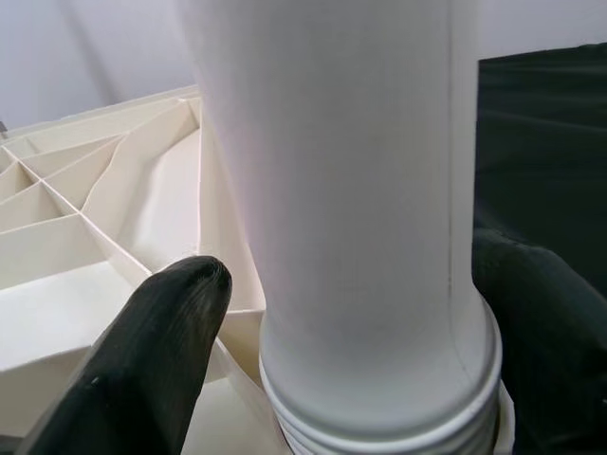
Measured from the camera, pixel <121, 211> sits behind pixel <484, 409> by 8.1 inches.
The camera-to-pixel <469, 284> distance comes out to 2.6 inches.
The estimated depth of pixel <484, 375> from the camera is 2.5 inches.
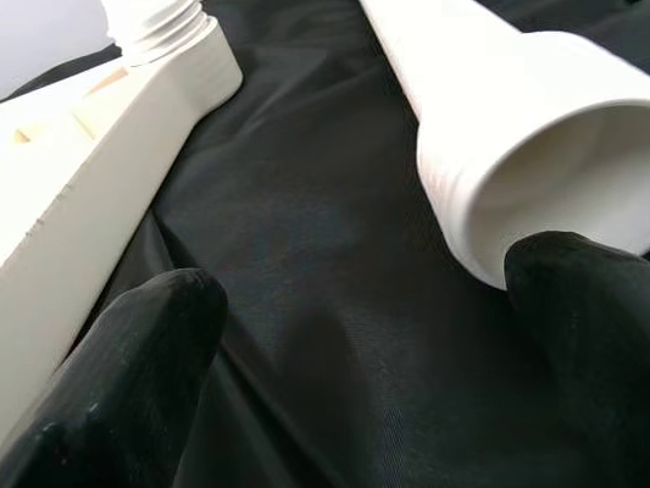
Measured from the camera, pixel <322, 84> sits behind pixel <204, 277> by 5.6 inches.
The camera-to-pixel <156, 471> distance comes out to 2.7 inches.
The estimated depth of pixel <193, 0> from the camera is 9.4 inches.
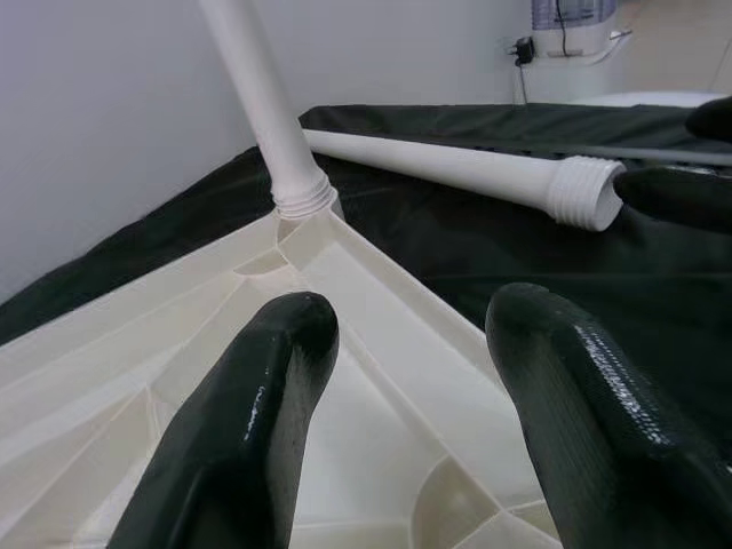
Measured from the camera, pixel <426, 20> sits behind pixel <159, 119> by 12.2 inches.
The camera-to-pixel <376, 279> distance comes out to 12.0 inches.
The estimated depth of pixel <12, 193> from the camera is 16.6 inches.
